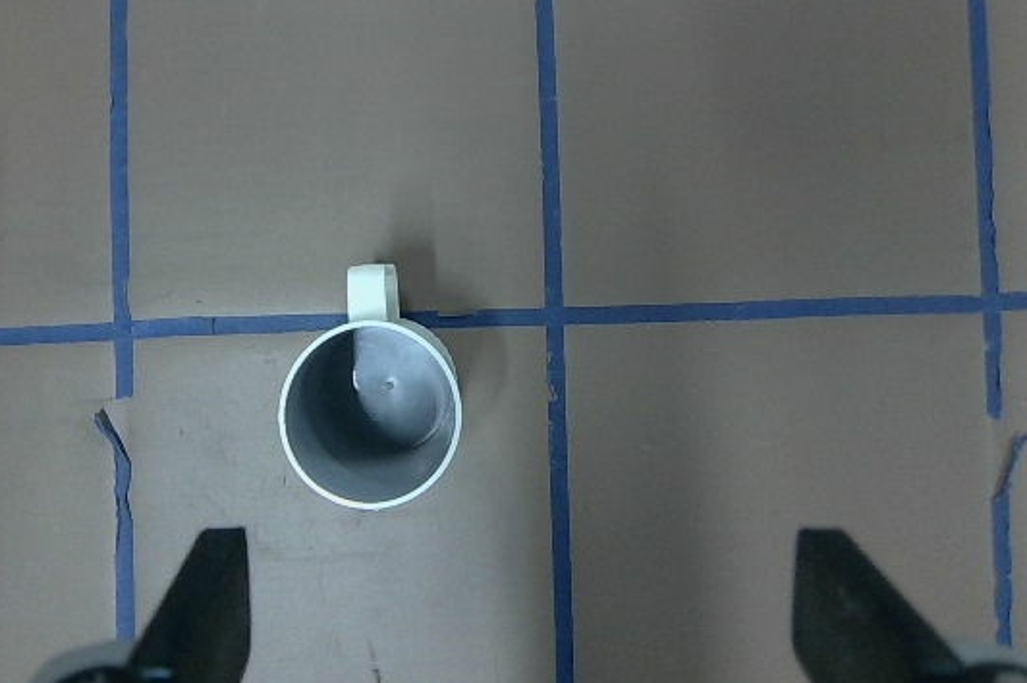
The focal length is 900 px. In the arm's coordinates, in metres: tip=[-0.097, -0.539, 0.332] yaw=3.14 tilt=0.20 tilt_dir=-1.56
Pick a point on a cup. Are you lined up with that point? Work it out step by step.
Cup: pixel (369, 413)
Going straight down, the gripper lands at: (477, 385)
Gap right in the image: about -0.060 m
Gap up in the image: about -0.014 m
Image right, in the arm's axes = (cos(yaw), sin(yaw)) = (cos(3.14), sin(3.14)) = (-1.000, 0.002)
Image up, in the arm's axes = (-sin(yaw), cos(yaw)) = (-0.002, -1.000)
Move = gap right * image right + gap up * image up = -0.060 * (-1.000, 0.002) + (-0.014) * (-0.002, -1.000) = (0.060, 0.014) m
Goal = tip + move = (-0.097, -0.539) + (0.060, 0.014) = (-0.037, -0.525) m
Length of the move = sqrt(0.060^2 + 0.014^2) = 0.062 m
Lined up (within 0.02 m)? 0.062 >= 0.02, so no
